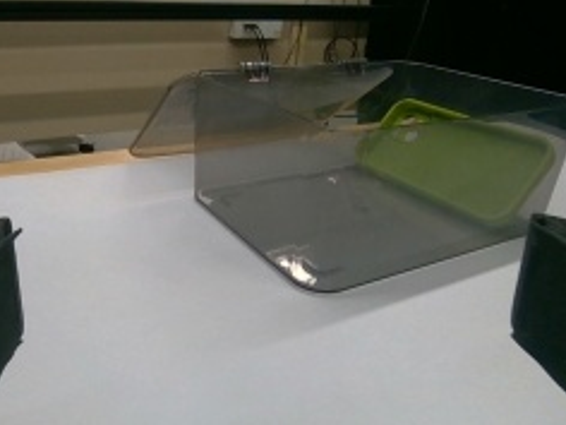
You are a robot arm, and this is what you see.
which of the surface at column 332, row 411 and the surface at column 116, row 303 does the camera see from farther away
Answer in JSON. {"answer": "surface at column 116, row 303"}
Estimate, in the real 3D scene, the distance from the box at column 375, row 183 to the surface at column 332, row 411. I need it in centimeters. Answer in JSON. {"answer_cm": 12.2}
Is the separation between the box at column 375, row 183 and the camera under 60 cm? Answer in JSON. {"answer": true}
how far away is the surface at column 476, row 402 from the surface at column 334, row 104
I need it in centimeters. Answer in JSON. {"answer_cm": 29.8}
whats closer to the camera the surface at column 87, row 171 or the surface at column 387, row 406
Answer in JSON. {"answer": "surface at column 387, row 406"}
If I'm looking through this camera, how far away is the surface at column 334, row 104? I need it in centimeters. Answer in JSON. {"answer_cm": 47.6}
